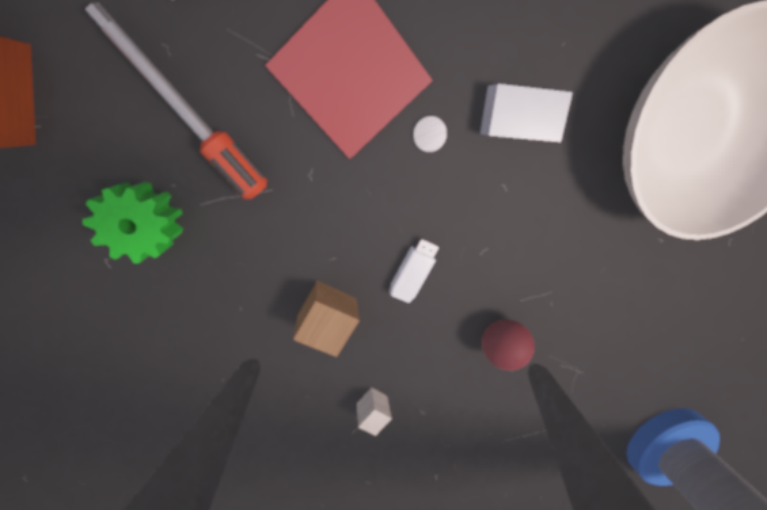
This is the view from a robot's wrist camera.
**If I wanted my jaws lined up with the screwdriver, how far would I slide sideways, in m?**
left by 0.104 m

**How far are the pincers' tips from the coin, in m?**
approx. 0.182 m

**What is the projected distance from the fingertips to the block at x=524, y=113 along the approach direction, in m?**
approx. 0.178 m

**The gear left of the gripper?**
yes

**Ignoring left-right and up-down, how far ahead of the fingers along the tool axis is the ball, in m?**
approx. 0.127 m

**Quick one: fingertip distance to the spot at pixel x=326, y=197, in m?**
approx. 0.170 m

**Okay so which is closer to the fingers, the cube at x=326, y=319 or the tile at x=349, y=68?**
the cube

